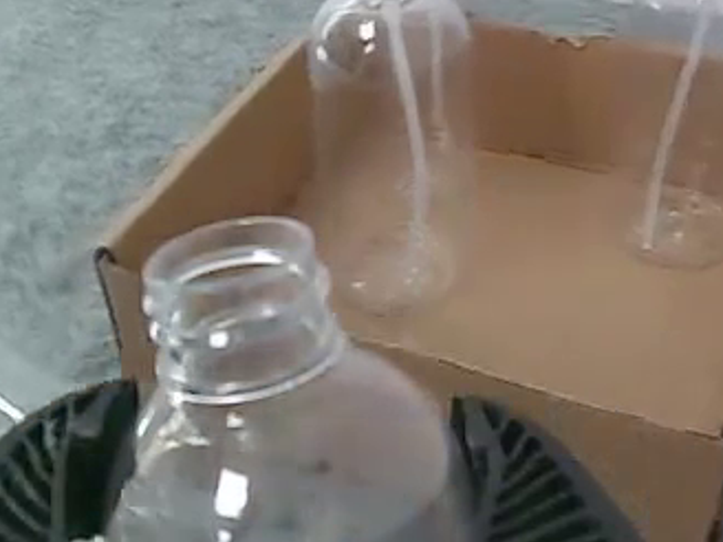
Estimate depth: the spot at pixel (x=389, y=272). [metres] Around 0.309 m.
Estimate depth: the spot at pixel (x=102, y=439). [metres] Around 0.115 m.
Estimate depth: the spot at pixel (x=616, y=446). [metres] Around 0.215 m.
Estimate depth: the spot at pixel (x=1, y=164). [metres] Around 0.359 m.
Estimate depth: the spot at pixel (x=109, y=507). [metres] Around 0.115 m.
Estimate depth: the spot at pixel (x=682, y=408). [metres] Around 0.270 m.
